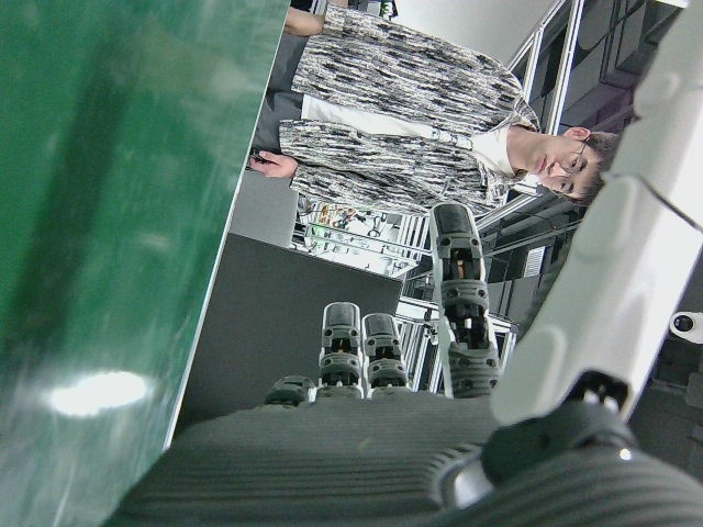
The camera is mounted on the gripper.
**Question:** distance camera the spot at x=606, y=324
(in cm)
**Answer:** 7.5

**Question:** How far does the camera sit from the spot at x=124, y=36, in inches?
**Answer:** 4.9

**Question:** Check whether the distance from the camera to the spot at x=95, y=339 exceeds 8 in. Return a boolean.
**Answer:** false

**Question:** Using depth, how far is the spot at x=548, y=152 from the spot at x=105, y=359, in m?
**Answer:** 1.287

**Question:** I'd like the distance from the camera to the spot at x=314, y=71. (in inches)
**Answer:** 49.4

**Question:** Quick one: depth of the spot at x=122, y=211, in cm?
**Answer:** 14.6

